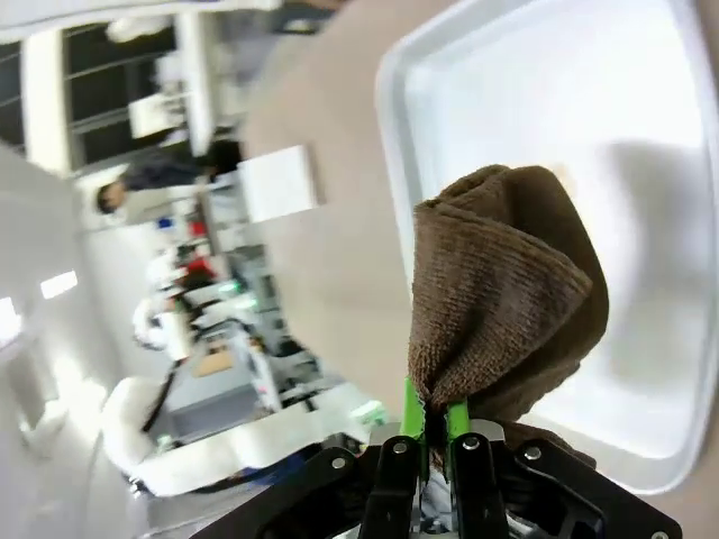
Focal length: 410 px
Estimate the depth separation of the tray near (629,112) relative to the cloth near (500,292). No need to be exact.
7 cm.
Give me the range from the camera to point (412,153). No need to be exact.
38 cm.
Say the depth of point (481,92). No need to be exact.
29 cm.
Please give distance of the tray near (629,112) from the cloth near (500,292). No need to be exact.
17 cm.
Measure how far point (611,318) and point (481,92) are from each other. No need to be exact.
19 cm.
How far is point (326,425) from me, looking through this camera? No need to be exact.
96 cm.
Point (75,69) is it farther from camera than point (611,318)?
Yes.
